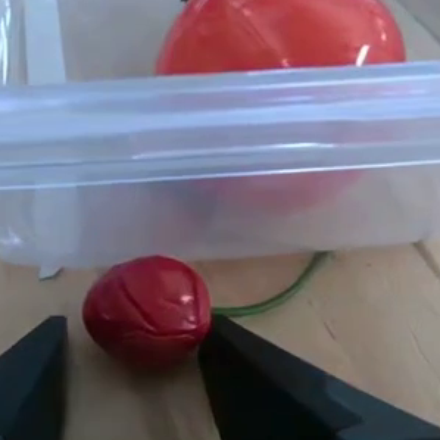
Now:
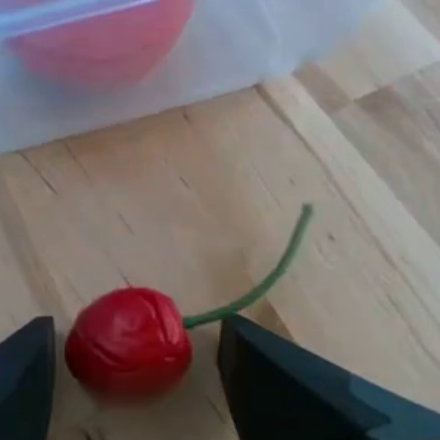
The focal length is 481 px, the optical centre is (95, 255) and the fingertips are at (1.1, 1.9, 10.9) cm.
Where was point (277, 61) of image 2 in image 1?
out of view
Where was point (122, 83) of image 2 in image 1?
[268, 217]
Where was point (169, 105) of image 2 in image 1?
[318, 247]
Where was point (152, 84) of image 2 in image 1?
[301, 225]
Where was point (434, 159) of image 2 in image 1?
out of view
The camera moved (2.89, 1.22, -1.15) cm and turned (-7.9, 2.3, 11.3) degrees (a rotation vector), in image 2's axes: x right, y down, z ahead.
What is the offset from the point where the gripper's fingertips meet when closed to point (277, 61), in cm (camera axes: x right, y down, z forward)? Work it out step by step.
Same point in image 1: out of view, so can't triangulate
Depth by eye ≈ 13.6 cm
Right of the camera = (x − centre x) × depth ÷ focal length = (277 − 95) × 13.6 ÷ 481 = 5.1 cm
Down from the camera = (y − centre y) × depth ÷ focal length = (61 − 255) × 13.6 ÷ 481 = -5.5 cm
Offset = (right, down, depth) − fingertips = (5.1, -5.5, 13.6) − (1.1, 1.9, 10.9) = (4.0, -7.4, 2.7) cm
Would the fingertips close on that exact spot? no
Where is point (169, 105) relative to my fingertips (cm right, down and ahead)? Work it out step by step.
Same point in image 1: (318, 247)
Lens distortion: small
With the camera's turn undone = (318, 247) rotated by (7.9, -2.3, -11.3) degrees = (286, 139)
Shift in x = 286 − 169 = 117 px
Pixels from centre = 286 − 95 = 191 px
Depth = (focal length × move right − pixels from centre × move ahead) ÷ shift = (481 × 2.89 − 191 × (-1.15)) ÷ 117 = (1390.09 − (-219.65)) ÷ 117 = 1609.74 ÷ 117 = 13.8 cm
Right of the camera = (x − centre x) × depth ÷ focal length = (169 − 95) × 13.8 ÷ 481 = 2.1 cm
Down from the camera = (y − centre y) × depth ÷ focal length = (105 − 255) × 13.8 ÷ 481 = -4.3 cm
Offset = (right, down, depth) − fingertips = (2.1, -4.3, 13.8) − (1.1, 1.9, 10.9) = (1.0, -6.2, 2.9) cm
Would the fingertips close on that exact spot? no
